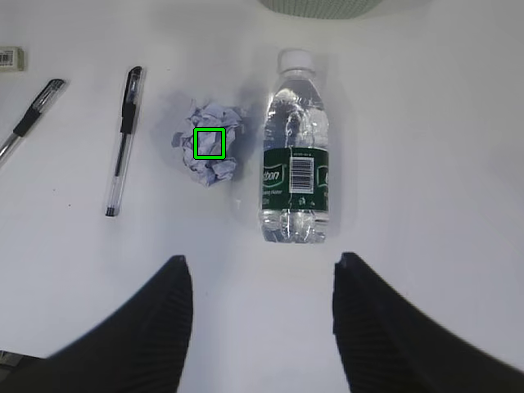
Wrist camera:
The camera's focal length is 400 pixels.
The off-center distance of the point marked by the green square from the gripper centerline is 3.8 cm left.
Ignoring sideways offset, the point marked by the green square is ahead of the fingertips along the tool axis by 22.6 cm.
